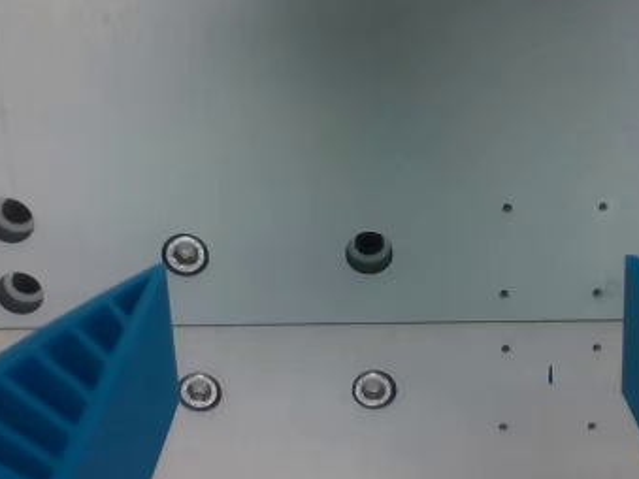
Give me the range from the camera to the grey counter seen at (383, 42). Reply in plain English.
Relative to the camera, the grey counter seen at (383, 42) sits at a depth of 0.361 m.

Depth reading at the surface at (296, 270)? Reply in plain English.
In camera coordinates, the surface at (296, 270) has a depth of 0.396 m.

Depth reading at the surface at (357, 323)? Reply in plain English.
The camera sees the surface at (357, 323) at a depth of 0.405 m.

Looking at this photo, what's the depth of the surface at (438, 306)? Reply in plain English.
The camera is separated from the surface at (438, 306) by 0.400 m.

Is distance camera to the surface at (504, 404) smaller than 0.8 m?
yes

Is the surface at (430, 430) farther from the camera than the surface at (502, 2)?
yes

